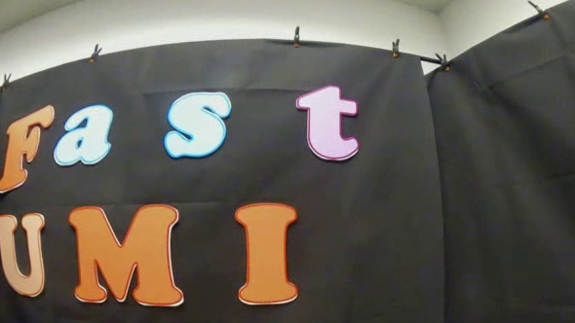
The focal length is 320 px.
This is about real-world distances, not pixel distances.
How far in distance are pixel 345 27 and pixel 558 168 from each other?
974mm

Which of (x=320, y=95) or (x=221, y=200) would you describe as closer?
(x=221, y=200)

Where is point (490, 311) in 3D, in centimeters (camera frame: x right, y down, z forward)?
(53.1, 42.8, 60.0)

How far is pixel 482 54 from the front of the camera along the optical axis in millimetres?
835

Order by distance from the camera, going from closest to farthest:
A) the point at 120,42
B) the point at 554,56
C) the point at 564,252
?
the point at 564,252 < the point at 554,56 < the point at 120,42

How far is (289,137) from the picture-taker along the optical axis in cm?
91.1

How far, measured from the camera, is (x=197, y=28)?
105.8 centimetres

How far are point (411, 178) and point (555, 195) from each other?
1.455 feet

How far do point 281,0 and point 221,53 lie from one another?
434 millimetres

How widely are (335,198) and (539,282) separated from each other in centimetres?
60.7

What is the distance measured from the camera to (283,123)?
92.6cm

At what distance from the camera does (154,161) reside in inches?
33.85

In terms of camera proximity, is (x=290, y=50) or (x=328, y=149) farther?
(x=290, y=50)

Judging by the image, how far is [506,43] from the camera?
738 millimetres

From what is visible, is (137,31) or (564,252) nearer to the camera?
(564,252)

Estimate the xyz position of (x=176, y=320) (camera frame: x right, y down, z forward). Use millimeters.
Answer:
(-329, 467, 721)

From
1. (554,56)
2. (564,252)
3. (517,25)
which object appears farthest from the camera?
(517,25)

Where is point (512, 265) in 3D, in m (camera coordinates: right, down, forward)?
(0.559, 0.268, 0.591)

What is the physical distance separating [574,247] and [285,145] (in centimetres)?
81.0

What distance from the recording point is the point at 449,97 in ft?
3.140

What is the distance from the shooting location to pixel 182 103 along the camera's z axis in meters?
0.918

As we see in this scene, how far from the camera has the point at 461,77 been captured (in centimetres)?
93.9

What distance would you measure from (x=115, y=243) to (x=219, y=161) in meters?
0.402
